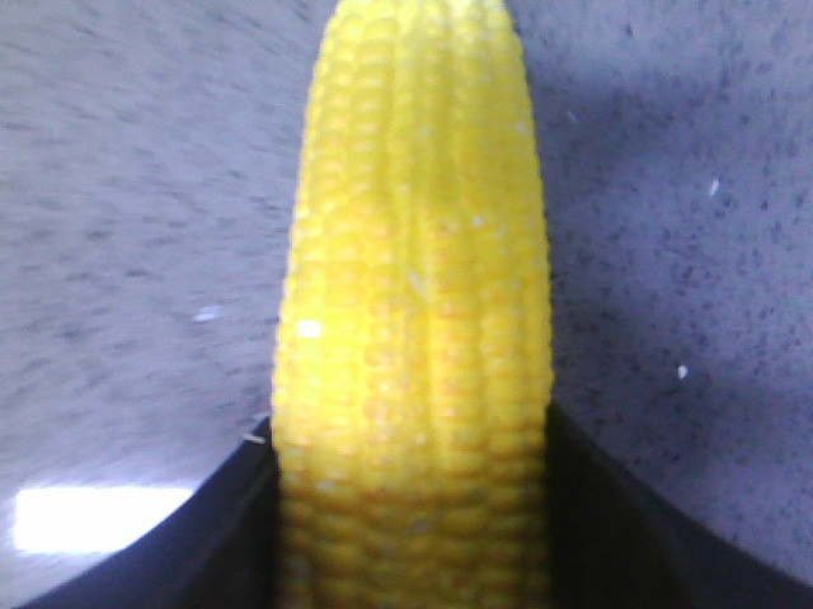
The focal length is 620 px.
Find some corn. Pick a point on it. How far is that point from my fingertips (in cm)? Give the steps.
Where the fingertips would meet: at (418, 461), depth ≈ 11.7 cm
Corn: at (413, 374), depth ≈ 8.9 cm
Ahead = object depth - fingertip depth = 8.9 - 11.7 = -2.8 cm
Right of the fingertips ≈ -0.1 cm
Down from the fingertips ≈ -2.0 cm
Total distance = √(ahead² + right² + down²) = √((-2.8)² + (-0.1)² + (-2.0)²) = 3.4 cm
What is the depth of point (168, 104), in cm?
17.3
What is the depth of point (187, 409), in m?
0.169
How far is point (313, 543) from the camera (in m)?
0.074
